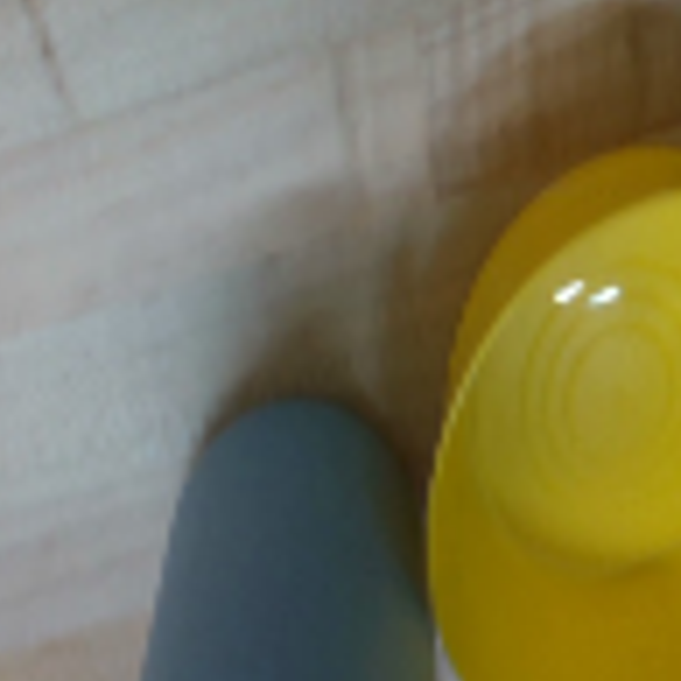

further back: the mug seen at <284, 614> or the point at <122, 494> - The point at <122, 494>.
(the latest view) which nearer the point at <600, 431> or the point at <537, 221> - The point at <537, 221>.
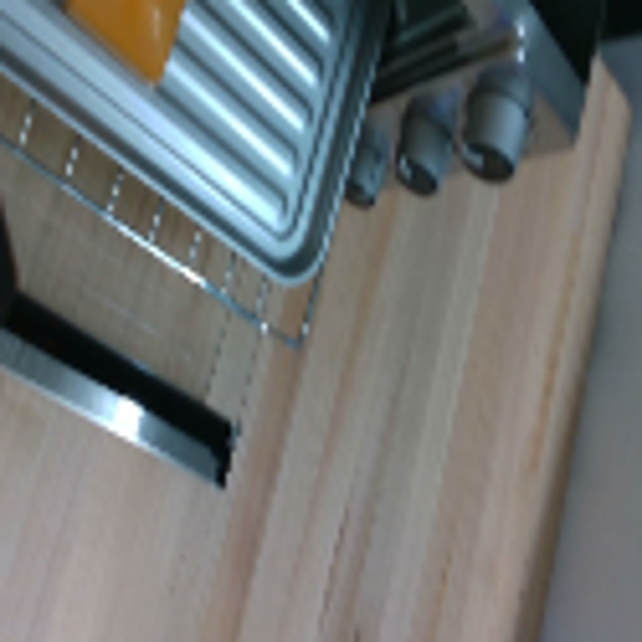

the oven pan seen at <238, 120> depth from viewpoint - 14.5 inches.
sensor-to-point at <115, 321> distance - 15.9 inches.
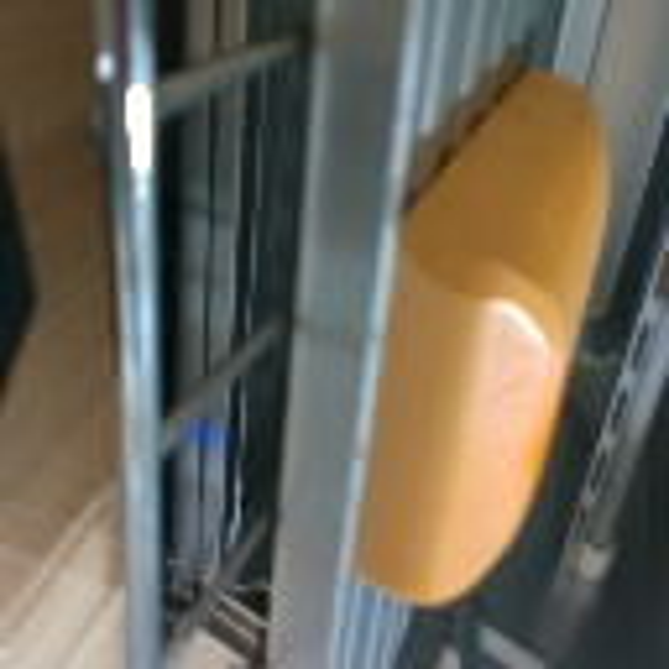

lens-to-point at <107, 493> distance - 9.0 inches.
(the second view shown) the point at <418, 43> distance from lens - 15.1 inches.
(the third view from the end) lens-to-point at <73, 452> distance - 9.0 inches.
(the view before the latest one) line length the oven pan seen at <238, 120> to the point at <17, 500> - 8.3 inches.
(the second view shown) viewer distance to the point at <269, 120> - 14.9 inches.
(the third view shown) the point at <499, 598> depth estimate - 11.3 inches.
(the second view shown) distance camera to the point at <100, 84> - 12.8 inches.
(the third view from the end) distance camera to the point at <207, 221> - 8.4 inches.
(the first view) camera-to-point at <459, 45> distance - 7.9 inches.
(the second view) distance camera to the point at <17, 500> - 14.9 inches.
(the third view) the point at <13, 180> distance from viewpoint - 6.3 inches.
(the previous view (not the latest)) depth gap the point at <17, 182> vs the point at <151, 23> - 2.2 inches.
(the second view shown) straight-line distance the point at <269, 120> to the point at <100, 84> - 3.8 inches.
